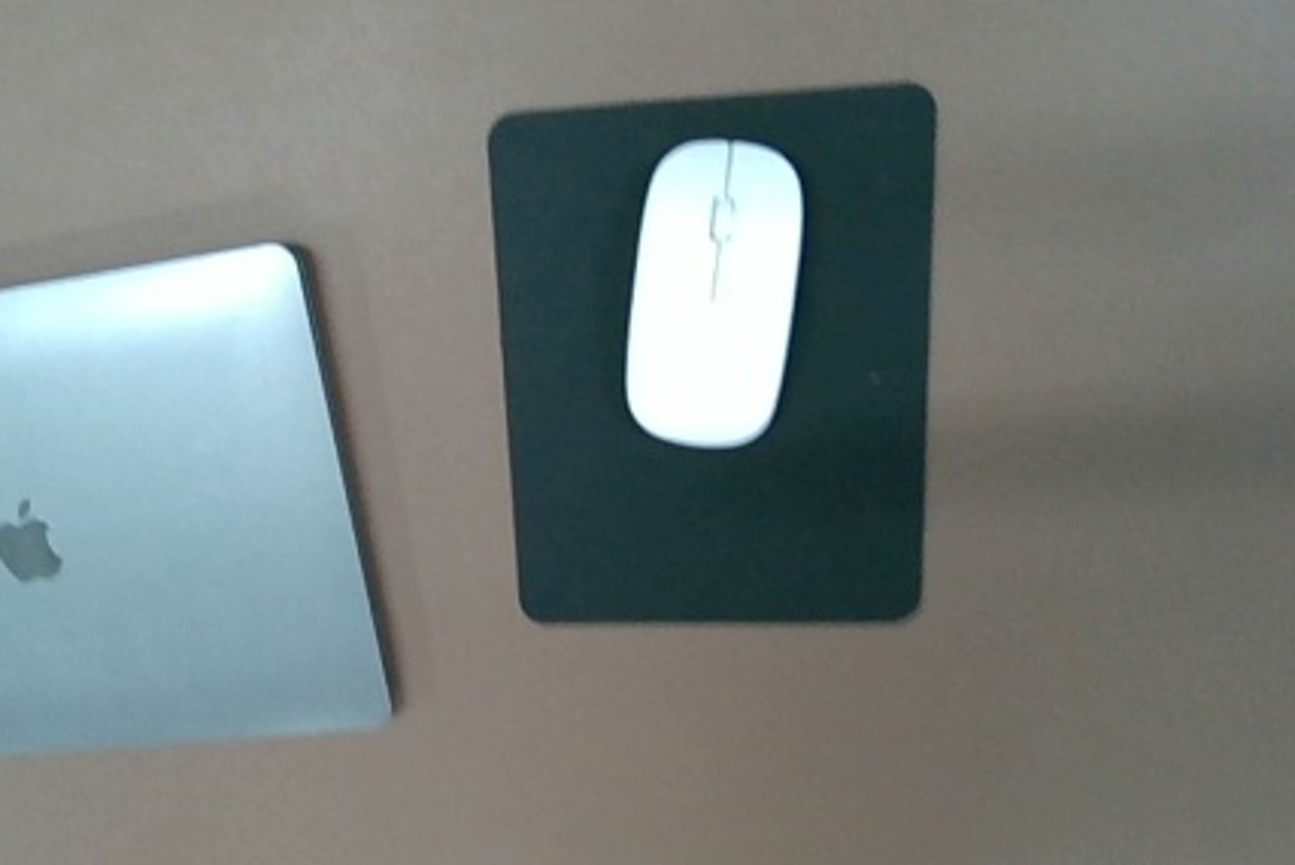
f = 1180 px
[request] An arm moving in from the image's left side grabs the first object it reaches horizontally. Which is it, the silver laptop or the mouse?
[reply] the silver laptop
[request] Suppose the mouse gets the label 'larger item' and the silver laptop gets 'smaller item'. Is that labeling mistaken?
[reply] yes
[request] Would a sleeve tailored to the mouse be too loose on the silver laptop?
[reply] no
[request] If the mouse's image x-coordinate (increasing rightward) were mistakenly reported using the silver laptop's, would the value be too large or too small?
[reply] too small
